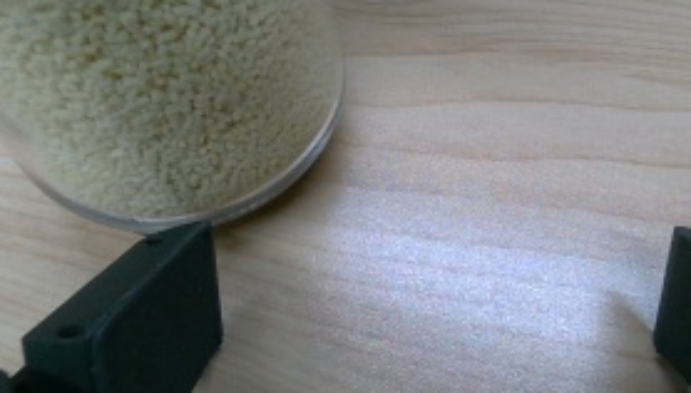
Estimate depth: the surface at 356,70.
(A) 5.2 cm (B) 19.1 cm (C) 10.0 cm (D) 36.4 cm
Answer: (C) 10.0 cm
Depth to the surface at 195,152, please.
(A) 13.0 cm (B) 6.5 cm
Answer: (B) 6.5 cm
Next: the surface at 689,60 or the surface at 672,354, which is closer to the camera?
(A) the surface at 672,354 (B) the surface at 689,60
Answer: (A) the surface at 672,354
